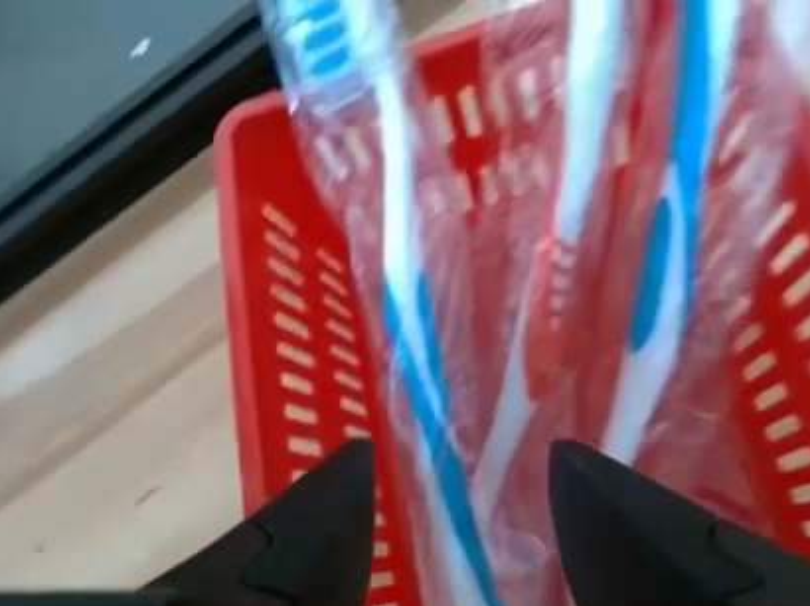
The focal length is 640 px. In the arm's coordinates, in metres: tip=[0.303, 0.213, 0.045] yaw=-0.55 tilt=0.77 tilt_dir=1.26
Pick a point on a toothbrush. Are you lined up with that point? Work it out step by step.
Toothbrush: pixel (708, 42)
Spot straight below the gripper: (480, 490)
Error right in the image ≈ 0.049 m
Error up in the image ≈ 0.072 m
Image right, in the arm's axes = (cos(yaw), sin(yaw)) = (cos(-0.55), sin(-0.55)) = (0.853, -0.523)
Image up, in the arm's axes = (-sin(yaw), cos(yaw)) = (0.523, 0.853)
Move = error right × image right + error up × image up = 0.049 × (0.853, -0.523) + 0.072 × (0.523, 0.853) = (0.079, 0.036) m
Goal = tip + move = (0.303, 0.213) + (0.079, 0.036) = (0.382, 0.249) m
Distance to move = √(0.079² + 0.036²) = 0.087 m
Lined up (within 0.02 m)? 0.087 ≥ 0.02, so no
